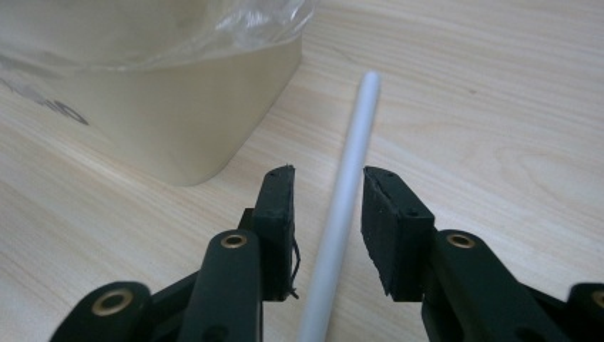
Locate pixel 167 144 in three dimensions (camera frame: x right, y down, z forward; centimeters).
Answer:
(-6.0, -1.2, 13.9)

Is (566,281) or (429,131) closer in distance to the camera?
(566,281)

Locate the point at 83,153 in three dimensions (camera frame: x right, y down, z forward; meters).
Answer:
(-0.135, -0.011, 0.190)

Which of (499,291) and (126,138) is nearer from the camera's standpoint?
(499,291)

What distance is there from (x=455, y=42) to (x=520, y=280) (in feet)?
0.56

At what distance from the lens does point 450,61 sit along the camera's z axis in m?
0.22

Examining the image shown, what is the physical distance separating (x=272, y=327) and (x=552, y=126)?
0.20 m

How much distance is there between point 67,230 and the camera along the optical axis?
164 millimetres

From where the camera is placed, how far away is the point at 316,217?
0.16 meters

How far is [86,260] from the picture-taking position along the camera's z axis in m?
0.16

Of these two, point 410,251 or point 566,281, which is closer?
point 410,251

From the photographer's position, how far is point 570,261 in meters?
0.15

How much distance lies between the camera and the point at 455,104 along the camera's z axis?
0.20 meters

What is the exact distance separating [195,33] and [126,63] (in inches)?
0.99

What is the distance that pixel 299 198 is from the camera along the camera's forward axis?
0.17 meters

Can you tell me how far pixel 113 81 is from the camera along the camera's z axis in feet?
0.34

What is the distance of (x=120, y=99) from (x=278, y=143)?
9.3cm

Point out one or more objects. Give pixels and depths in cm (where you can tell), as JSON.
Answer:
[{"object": "crinkled clear plastic bag", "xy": [235, 27]}, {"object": "bin", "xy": [177, 121], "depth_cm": 13.1}, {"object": "tube", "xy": [361, 121], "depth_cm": 18.7}]
